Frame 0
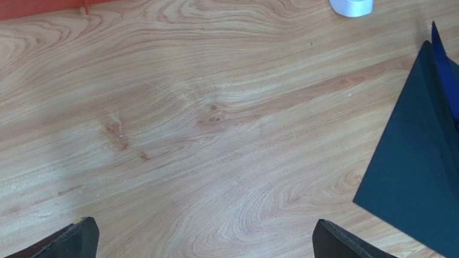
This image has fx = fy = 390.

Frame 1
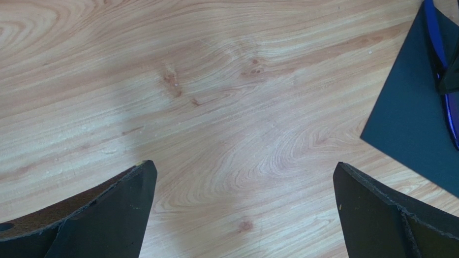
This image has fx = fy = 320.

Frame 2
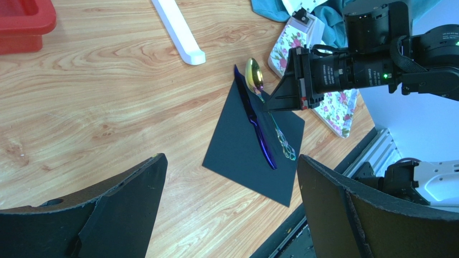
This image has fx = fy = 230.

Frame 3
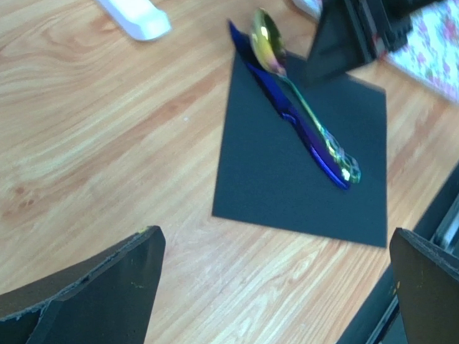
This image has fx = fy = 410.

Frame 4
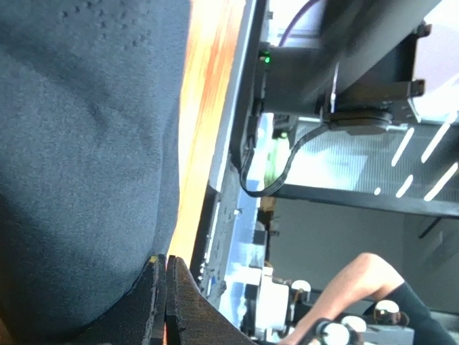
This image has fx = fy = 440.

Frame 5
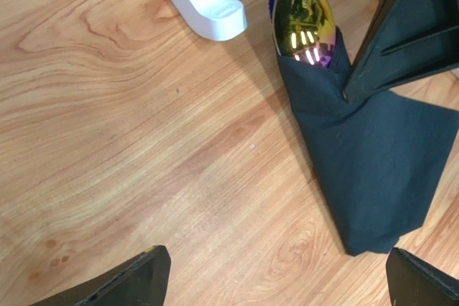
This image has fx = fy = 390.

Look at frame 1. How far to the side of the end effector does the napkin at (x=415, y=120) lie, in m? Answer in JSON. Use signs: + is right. {"right_m": 0.211}
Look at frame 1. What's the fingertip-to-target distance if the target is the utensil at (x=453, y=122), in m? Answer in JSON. {"value_m": 0.377}
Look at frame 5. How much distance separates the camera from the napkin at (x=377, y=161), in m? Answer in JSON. {"value_m": 0.302}
